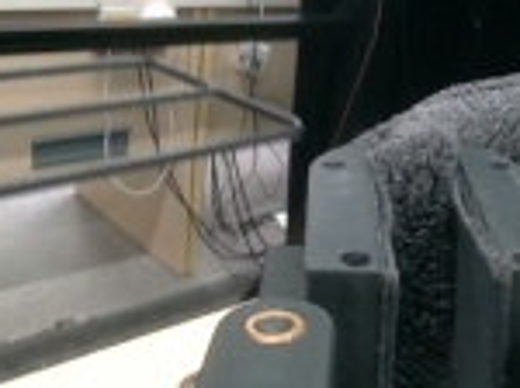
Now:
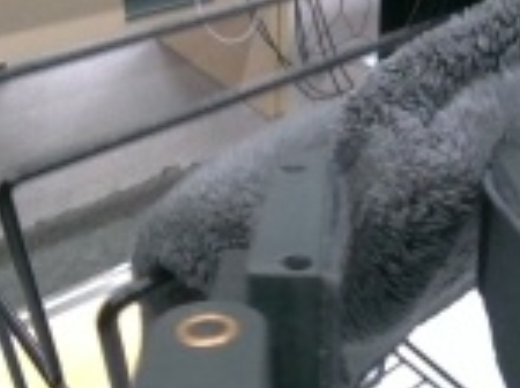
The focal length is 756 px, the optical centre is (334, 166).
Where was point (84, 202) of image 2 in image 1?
out of view
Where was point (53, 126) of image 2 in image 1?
out of view
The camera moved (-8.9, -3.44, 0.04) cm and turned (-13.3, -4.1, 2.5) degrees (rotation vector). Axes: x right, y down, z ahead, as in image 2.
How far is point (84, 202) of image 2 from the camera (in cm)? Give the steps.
Match in image 1: out of view, so can't triangulate
Depth ≈ 161.7 cm
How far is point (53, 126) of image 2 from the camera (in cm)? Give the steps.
Match in image 1: out of view, so can't triangulate
Depth ≈ 182.9 cm
